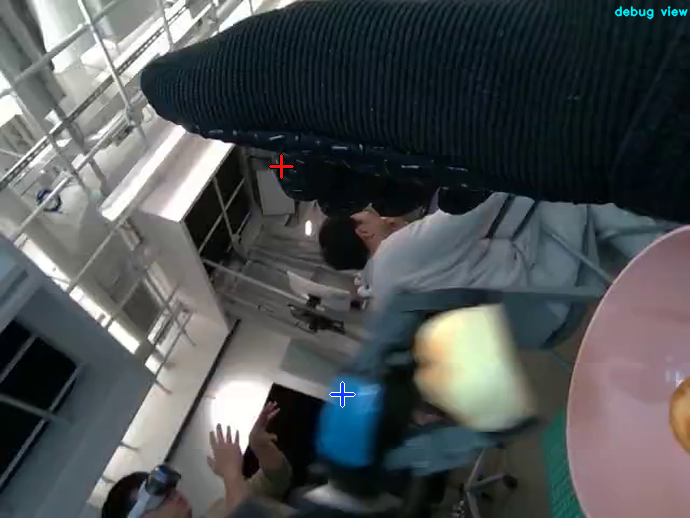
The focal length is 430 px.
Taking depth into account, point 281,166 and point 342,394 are eleven centimetres apart.
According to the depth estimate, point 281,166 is ten centimetres from the camera.
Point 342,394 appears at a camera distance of eighteen centimetres.
